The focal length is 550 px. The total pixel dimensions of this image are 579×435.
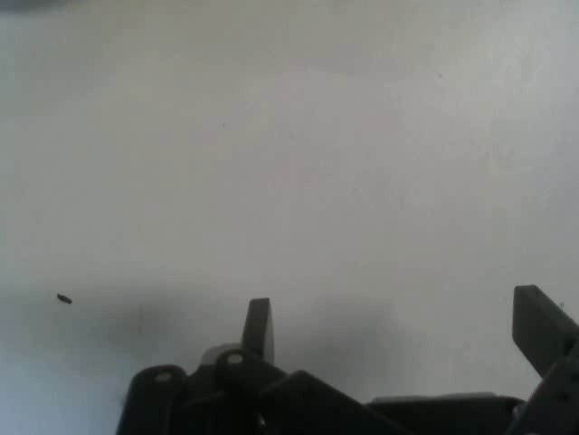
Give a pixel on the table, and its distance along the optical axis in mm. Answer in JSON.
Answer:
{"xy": [289, 163], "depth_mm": 300}

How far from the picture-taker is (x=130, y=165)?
11.89 inches

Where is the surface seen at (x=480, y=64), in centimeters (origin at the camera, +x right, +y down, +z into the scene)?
(10.1, -8.1, 29.3)

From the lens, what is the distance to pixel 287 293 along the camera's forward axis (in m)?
0.304

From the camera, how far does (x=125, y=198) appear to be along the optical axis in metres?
0.303

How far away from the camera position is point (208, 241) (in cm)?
30.4

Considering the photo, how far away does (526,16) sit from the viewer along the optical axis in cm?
29.1

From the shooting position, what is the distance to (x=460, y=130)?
0.970 feet

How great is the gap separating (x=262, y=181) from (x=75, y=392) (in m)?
0.159

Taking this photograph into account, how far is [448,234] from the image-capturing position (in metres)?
0.300

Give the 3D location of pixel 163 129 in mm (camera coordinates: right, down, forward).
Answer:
(-69, -48, 300)

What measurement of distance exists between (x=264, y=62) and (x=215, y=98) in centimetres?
3.3

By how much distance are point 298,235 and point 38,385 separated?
16.9 centimetres

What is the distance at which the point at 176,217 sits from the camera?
303 millimetres

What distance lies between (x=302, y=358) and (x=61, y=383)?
0.136 meters
